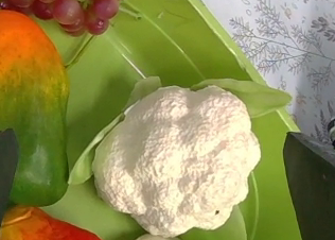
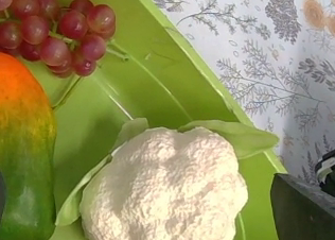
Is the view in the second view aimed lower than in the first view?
No.
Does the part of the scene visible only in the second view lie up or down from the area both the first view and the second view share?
Up.
